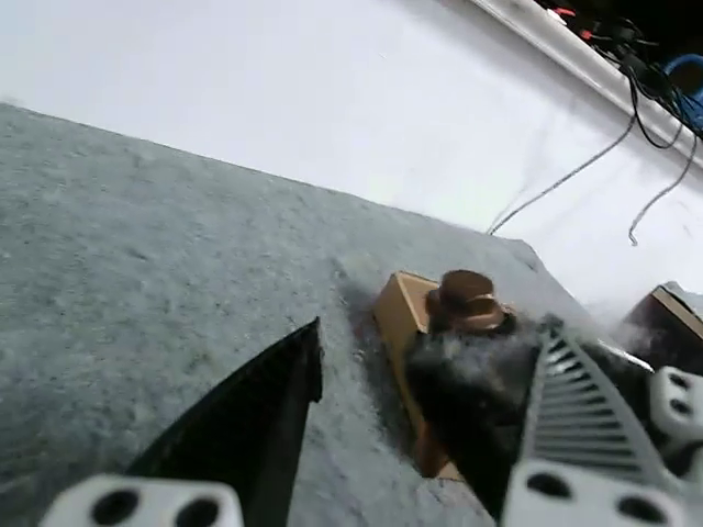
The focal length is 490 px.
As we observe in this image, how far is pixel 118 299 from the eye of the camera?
11.03 inches

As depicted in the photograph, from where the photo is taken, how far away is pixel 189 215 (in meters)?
0.381

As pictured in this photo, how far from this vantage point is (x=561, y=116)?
64.8cm

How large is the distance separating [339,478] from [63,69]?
1.179ft

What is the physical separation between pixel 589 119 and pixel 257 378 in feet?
2.280

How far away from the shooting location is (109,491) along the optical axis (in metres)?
0.073

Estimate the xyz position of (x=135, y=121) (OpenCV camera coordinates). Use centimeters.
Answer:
(-18.6, -12.4, 42.9)

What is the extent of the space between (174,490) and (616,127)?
0.783 metres

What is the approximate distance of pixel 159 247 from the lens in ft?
1.095

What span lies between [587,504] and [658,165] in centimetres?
89.0

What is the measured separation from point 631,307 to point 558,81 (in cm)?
72.3

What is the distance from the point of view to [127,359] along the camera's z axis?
25.2 cm

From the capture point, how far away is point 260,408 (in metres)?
0.099

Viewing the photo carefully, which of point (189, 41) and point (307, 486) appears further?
point (189, 41)

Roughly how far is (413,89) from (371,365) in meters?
0.319

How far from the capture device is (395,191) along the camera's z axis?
24.20 inches

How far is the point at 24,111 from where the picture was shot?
380 mm

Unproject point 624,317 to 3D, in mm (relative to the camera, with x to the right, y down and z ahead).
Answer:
(633, 123, 1153)

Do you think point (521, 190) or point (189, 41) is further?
point (521, 190)

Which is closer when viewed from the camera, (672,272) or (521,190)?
(521,190)

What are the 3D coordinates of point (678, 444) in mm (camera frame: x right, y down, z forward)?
(84, 46, 127)

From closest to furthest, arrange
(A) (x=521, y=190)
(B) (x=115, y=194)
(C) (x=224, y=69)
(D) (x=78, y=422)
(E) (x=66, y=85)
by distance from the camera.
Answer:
(D) (x=78, y=422) < (B) (x=115, y=194) < (E) (x=66, y=85) < (C) (x=224, y=69) < (A) (x=521, y=190)

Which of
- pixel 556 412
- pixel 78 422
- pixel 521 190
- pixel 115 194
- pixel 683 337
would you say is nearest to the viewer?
pixel 556 412
